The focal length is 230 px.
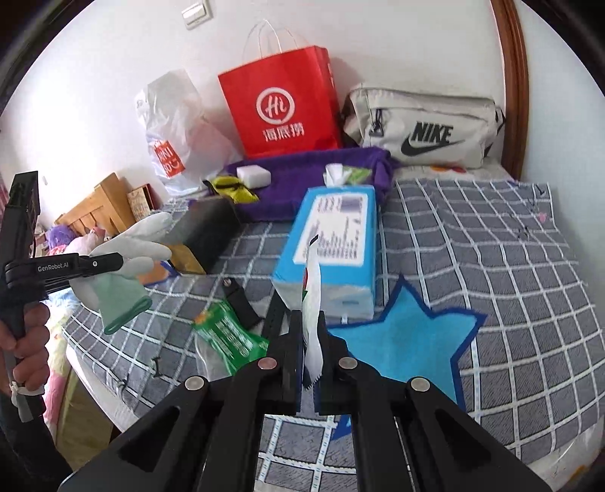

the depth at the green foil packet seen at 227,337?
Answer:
Maybe 20.2 cm.
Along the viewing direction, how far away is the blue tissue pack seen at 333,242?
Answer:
22.3 cm, roughly.
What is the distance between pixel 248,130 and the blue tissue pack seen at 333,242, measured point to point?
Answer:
Around 41.6 cm, point to point.
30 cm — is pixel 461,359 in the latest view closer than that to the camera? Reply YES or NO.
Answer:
YES.
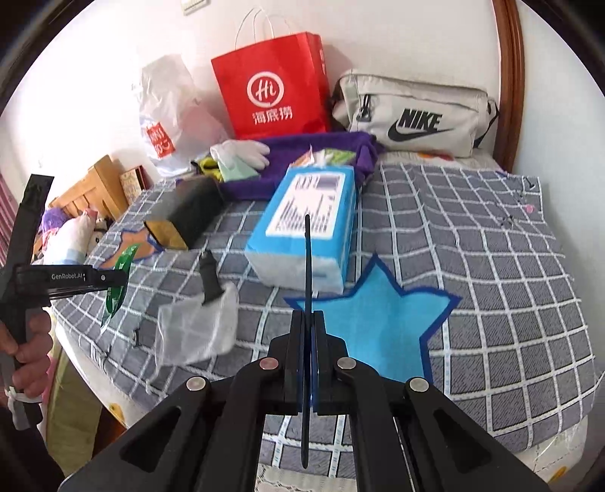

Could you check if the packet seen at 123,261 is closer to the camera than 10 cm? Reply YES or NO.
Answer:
NO.
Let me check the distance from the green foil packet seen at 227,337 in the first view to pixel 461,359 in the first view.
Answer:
The distance is about 21.5 cm.
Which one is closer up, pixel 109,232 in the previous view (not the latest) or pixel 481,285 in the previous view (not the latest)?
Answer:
The closer one is pixel 481,285 in the previous view (not the latest).
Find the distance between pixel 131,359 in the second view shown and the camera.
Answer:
Roughly 20.2 cm from the viewpoint.
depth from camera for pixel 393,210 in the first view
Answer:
It's 33.1 cm away.
